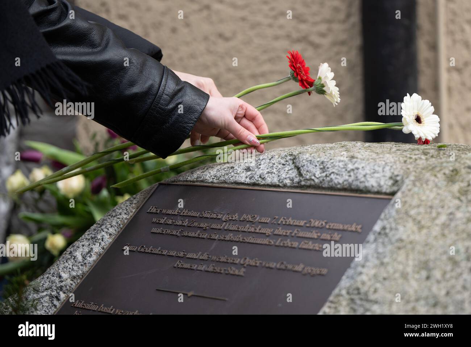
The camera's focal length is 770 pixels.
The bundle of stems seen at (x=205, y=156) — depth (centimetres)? I'd say 103.8 cm.
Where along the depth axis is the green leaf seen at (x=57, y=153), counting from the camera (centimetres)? Around 146.5 cm.
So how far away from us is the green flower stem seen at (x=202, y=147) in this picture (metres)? 1.043 m from the camera.
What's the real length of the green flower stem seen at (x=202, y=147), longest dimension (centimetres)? I'd put the green flower stem seen at (x=202, y=147) at 50.1 cm.
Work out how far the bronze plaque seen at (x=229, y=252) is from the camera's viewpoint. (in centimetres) Roughly 91.5 cm from the viewpoint.
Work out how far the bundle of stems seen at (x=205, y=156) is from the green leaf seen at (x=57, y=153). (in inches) approx 20.5 in
